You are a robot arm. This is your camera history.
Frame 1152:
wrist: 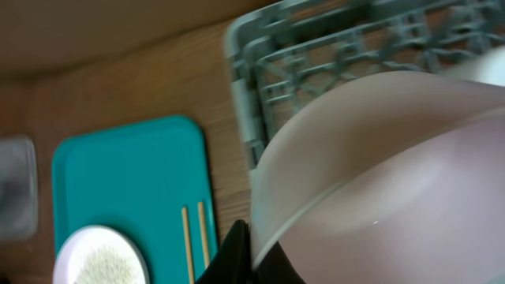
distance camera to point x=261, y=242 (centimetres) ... 7.1
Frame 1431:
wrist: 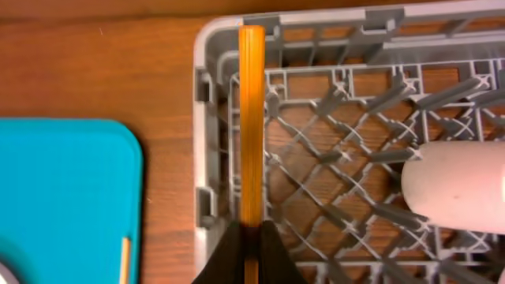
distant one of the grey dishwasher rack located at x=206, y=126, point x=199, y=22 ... point x=199, y=22
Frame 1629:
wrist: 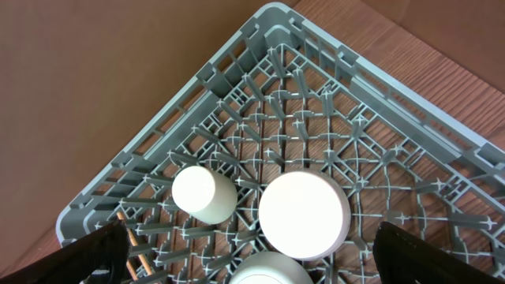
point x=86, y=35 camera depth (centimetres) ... 30.5
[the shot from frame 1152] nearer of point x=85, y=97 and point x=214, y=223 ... point x=214, y=223
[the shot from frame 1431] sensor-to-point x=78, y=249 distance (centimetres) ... 29.8
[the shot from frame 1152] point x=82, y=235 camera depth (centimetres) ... 42.0
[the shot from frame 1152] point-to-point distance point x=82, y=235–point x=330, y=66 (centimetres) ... 46.8
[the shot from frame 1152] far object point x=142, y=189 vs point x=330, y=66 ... point x=142, y=189
